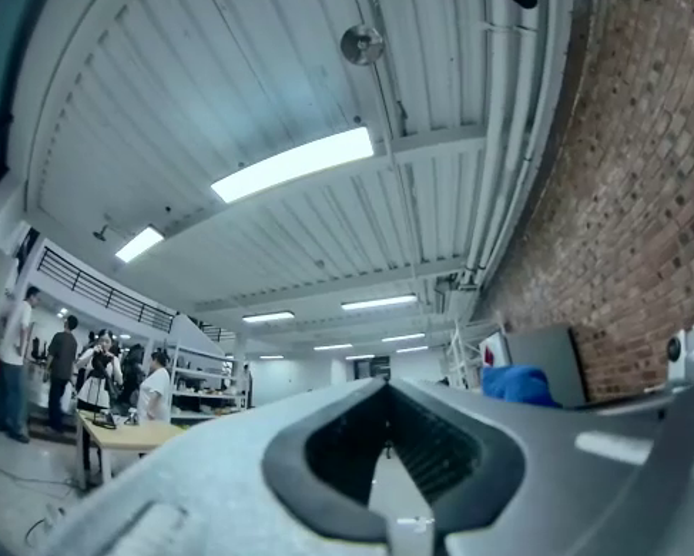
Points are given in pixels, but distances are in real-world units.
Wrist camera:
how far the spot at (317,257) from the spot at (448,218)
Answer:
1.68m.
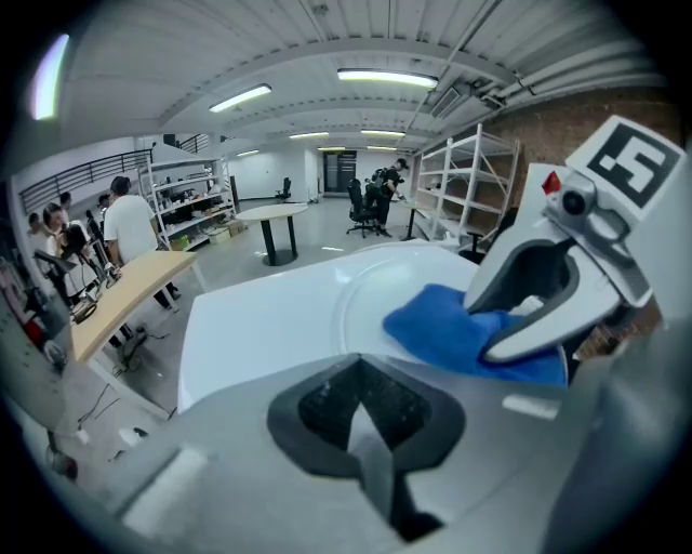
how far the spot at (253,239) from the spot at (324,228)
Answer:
1.54m.
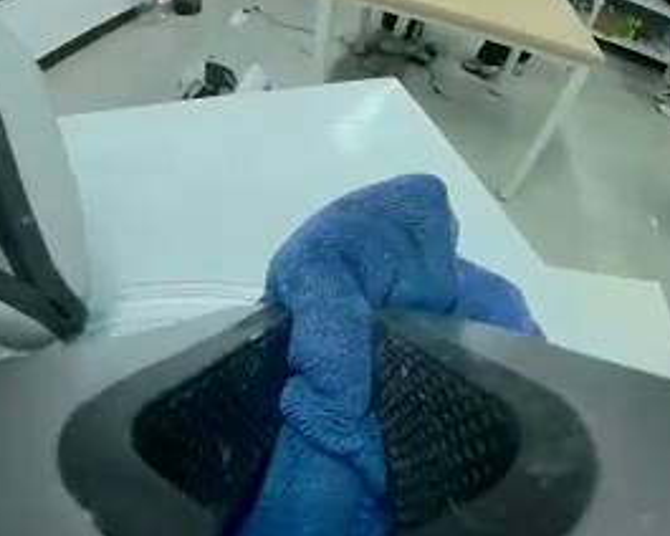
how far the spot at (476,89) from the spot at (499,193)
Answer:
0.83m.
